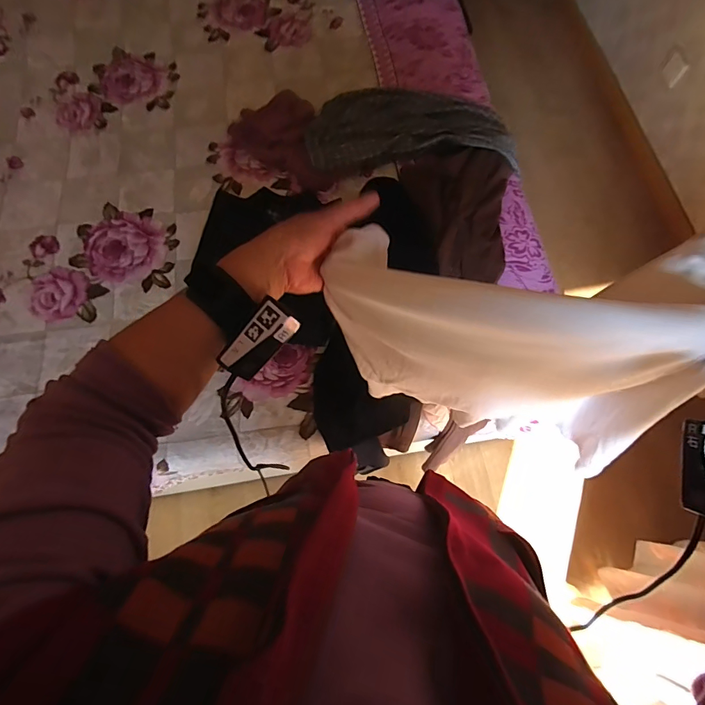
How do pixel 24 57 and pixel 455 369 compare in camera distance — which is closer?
pixel 455 369

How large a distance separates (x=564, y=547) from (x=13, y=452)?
1.394 m

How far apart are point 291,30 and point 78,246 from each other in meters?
0.922

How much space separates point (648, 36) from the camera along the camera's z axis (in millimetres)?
1620

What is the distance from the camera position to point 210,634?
16.9 cm

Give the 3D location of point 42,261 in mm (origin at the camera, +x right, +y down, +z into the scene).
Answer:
(-748, -217, 1042)

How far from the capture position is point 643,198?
1.661 m

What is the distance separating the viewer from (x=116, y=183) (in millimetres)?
1140

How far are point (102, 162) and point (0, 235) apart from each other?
31.1 centimetres

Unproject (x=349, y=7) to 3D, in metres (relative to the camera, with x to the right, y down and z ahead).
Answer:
(-0.004, -1.078, 1.360)

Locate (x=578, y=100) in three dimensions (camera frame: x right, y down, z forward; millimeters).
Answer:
(932, -1030, 1729)

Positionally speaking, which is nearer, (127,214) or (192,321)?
(192,321)

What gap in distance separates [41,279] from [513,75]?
2.005m

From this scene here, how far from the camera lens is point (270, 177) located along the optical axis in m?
1.137

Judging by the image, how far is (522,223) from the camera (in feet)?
3.417

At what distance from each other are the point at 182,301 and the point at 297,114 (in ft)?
3.404

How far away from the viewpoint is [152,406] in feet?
1.091

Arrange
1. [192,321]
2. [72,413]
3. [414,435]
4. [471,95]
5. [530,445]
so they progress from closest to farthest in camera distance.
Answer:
1. [72,413]
2. [192,321]
3. [414,435]
4. [471,95]
5. [530,445]

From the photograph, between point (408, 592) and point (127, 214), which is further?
point (127, 214)

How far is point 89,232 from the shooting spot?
1.071 m

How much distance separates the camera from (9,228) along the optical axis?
108.6 cm

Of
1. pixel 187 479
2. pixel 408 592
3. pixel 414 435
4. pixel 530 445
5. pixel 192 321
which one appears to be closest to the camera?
pixel 408 592

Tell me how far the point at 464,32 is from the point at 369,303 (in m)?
1.286
